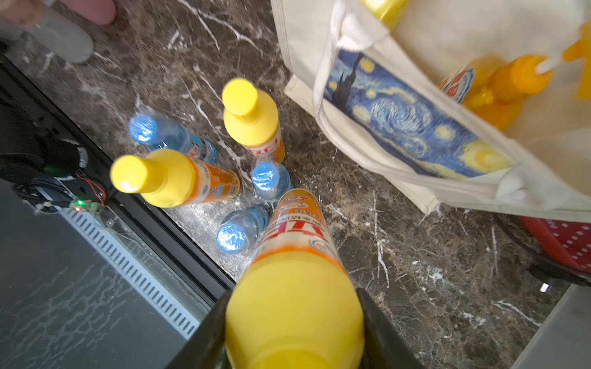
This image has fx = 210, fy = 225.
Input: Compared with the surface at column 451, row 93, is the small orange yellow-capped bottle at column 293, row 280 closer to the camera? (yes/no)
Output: yes
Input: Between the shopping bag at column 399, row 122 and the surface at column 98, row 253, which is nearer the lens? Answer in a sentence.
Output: In the depth comparison of the surface at column 98, row 253 and the shopping bag at column 399, row 122, the closer one is the shopping bag at column 399, row 122.
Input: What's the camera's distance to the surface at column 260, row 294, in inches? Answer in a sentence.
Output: From the lens, the surface at column 260, row 294 is about 2.8in away.
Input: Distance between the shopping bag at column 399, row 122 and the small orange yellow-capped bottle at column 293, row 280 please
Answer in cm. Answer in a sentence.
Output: The small orange yellow-capped bottle at column 293, row 280 lies at a distance from the shopping bag at column 399, row 122 of about 25.0cm.
